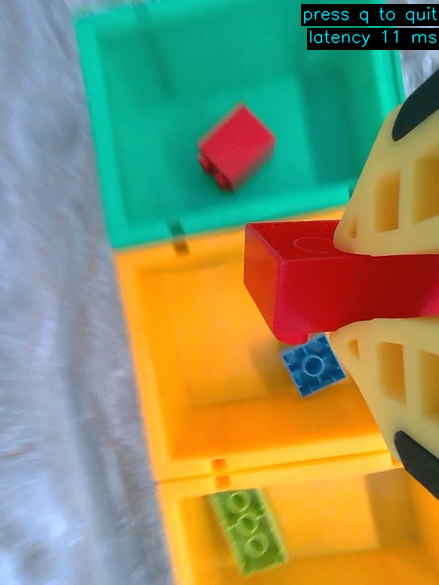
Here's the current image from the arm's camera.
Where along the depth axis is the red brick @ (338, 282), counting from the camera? 7.7 centimetres
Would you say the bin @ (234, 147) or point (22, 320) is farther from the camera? point (22, 320)
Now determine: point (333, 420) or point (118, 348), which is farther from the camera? point (118, 348)
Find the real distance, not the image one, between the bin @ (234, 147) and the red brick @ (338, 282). 16.7 centimetres
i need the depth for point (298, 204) 17.4 centimetres
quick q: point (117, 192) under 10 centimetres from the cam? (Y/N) N
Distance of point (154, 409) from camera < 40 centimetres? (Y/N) Y
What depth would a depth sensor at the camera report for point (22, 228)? 26.6 centimetres
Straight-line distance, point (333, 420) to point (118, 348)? 15.6 centimetres
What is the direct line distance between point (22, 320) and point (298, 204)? 21.9 centimetres
